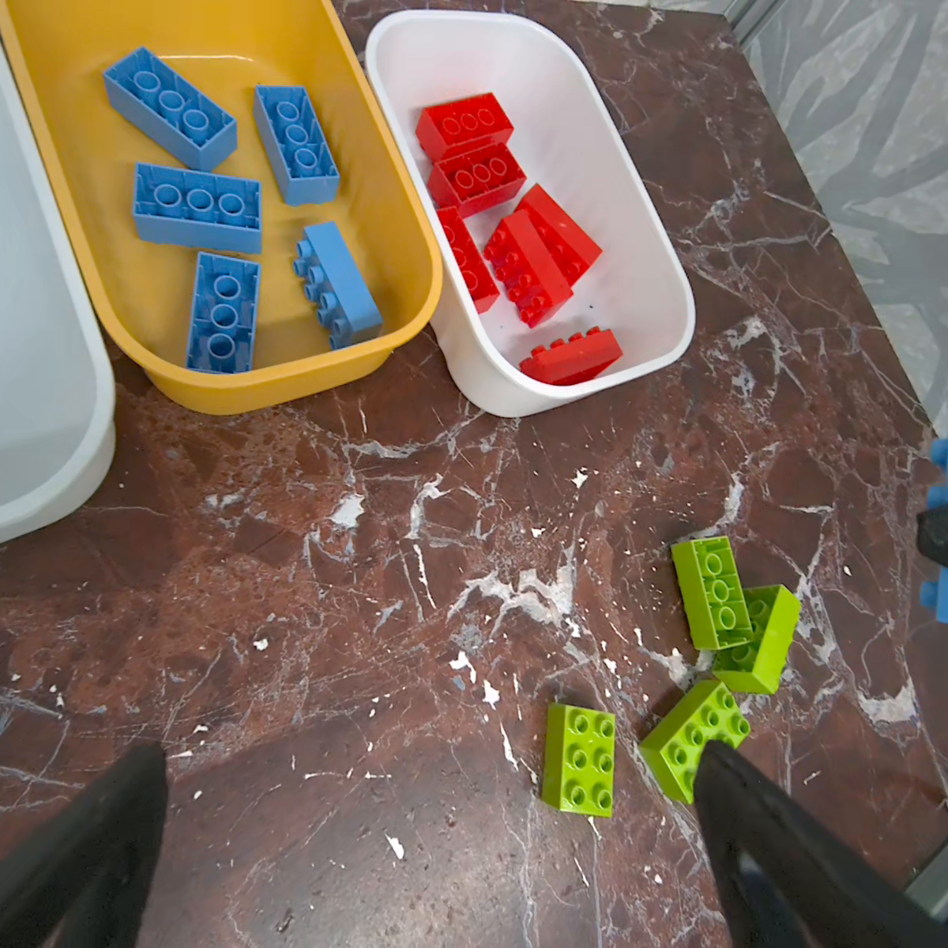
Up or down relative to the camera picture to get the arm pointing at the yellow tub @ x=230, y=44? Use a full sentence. In the camera picture, the vertical way to aim at the yellow tub @ x=230, y=44 is up.
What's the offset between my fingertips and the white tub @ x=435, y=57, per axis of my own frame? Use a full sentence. The fingertips will meet the white tub @ x=435, y=57 after a gripper-frame move of 9 mm right, 159 mm up and 365 mm forward.
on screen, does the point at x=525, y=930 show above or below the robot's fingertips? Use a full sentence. The point at x=525, y=930 appears below the robot's fingertips in the image.
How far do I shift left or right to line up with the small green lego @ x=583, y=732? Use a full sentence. Lining my fingers up with the small green lego @ x=583, y=732 takes a sideways move of 84 mm right.
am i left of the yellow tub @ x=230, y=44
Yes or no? no
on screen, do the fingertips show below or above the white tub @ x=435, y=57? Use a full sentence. In the 2D image, the fingertips are below the white tub @ x=435, y=57.
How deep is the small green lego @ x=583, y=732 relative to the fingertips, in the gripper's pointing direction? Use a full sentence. The remaining forward travel before the fingers are even with the small green lego @ x=583, y=732 is 134 mm.
